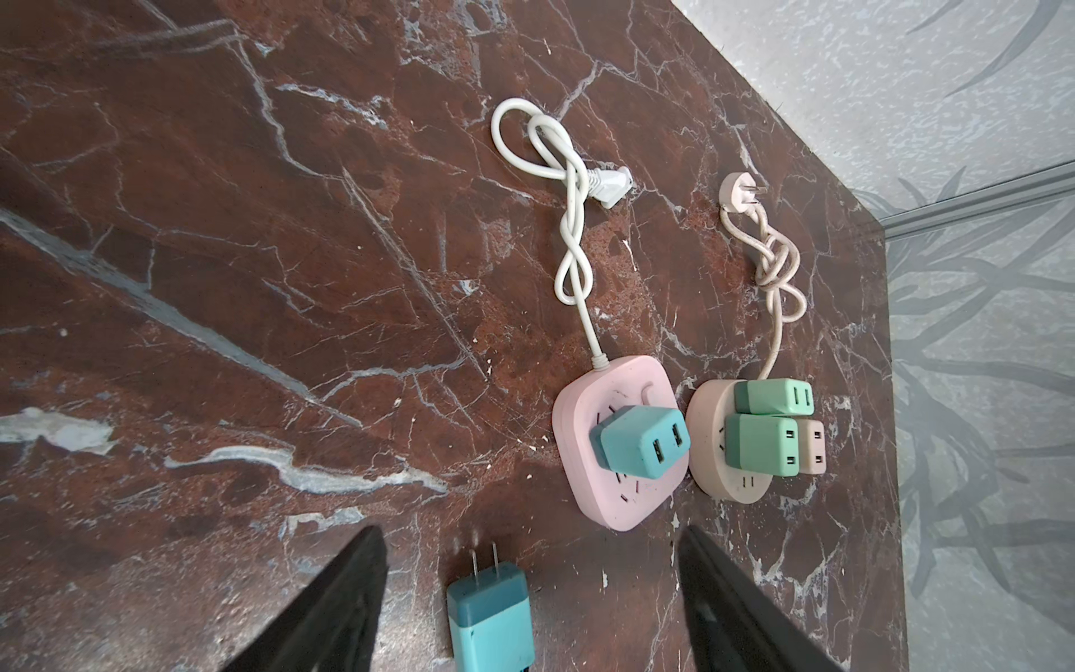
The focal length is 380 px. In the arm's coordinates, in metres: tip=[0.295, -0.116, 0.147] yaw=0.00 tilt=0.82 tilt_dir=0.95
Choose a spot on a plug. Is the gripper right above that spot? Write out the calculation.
Plug: pixel (490, 624)
Going straight down, the gripper lands at: (400, 473)
Offset right in the picture ≈ 0.043 m
Offset up in the picture ≈ -0.072 m
Picture right, in the arm's axes = (cos(yaw), sin(yaw)) = (cos(0.00), sin(0.00)) = (1.000, 0.000)
Picture up, in the arm's axes = (-sin(yaw), cos(yaw)) = (0.000, 1.000)
Move = offset right × picture right + offset up × picture up = 0.043 × (1.000, 0.000) + (-0.072) × (0.000, 1.000) = (0.043, -0.072) m
New position = tip + move = (0.295, -0.116) + (0.043, -0.072) = (0.338, -0.188) m
Distance to move = √(0.043² + (-0.072)²) = 0.084 m
Lined up (within 0.02 m)? 0.084 ≥ 0.02, so no
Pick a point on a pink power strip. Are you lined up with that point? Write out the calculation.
Pink power strip: pixel (617, 500)
Going straight down, the gripper lands at: (400, 473)
Offset right in the picture ≈ 0.132 m
Offset up in the picture ≈ -0.024 m
Picture right, in the arm's axes = (cos(yaw), sin(yaw)) = (cos(0.00), sin(0.00)) = (1.000, 0.000)
Picture up, in the arm's axes = (-sin(yaw), cos(yaw)) = (0.000, 1.000)
Move = offset right × picture right + offset up × picture up = 0.132 × (1.000, 0.000) + (-0.024) × (0.000, 1.000) = (0.132, -0.024) m
New position = tip + move = (0.295, -0.116) + (0.132, -0.024) = (0.427, -0.140) m
Distance to move = √(0.132² + (-0.024)²) = 0.134 m
Lined up (within 0.02 m)? 0.134 ≥ 0.02, so no
